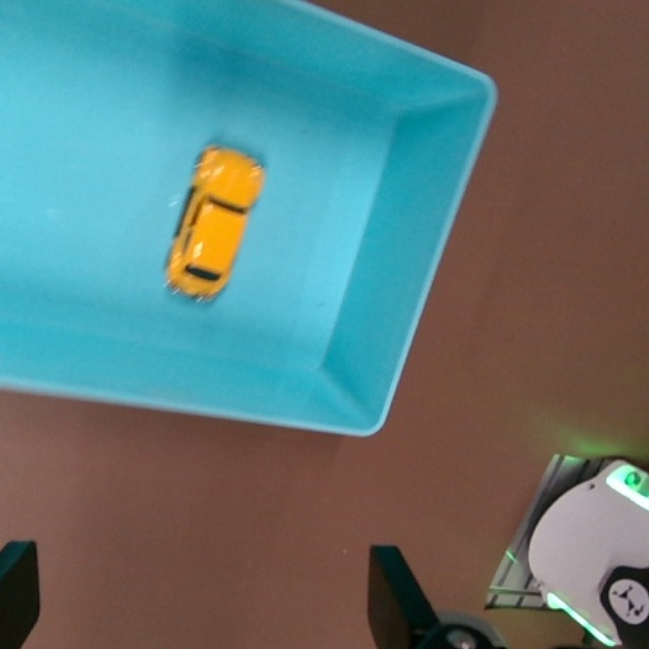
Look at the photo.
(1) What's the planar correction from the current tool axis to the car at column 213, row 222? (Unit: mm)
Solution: 10 millimeters left; 122 millimeters up
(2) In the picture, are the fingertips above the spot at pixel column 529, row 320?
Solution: no
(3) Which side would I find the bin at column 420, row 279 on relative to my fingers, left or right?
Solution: right
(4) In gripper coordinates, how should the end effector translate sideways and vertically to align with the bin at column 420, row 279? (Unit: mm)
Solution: 130 millimeters right; 83 millimeters up
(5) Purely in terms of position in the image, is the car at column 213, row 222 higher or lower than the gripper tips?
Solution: higher
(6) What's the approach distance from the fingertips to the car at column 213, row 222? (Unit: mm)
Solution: 241 millimeters
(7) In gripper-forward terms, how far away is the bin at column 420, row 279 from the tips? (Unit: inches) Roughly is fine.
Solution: 9 inches
